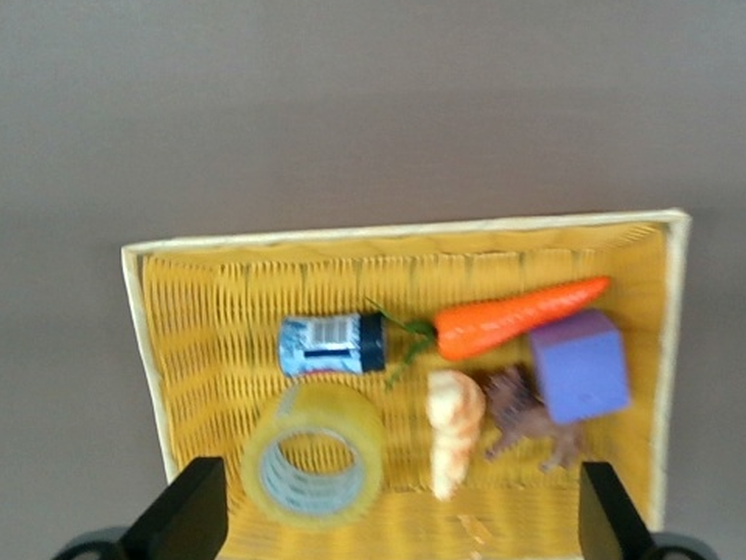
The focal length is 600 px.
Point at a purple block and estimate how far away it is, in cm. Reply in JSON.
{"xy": [580, 369], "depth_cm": 43.7}
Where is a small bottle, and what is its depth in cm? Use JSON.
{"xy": [345, 343], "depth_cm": 44.6}
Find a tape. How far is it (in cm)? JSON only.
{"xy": [294, 495], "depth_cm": 49.4}
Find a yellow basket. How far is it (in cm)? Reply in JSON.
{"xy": [212, 299], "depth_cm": 47.7}
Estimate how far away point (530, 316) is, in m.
0.463
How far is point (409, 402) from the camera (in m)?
0.512
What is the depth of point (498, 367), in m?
0.492
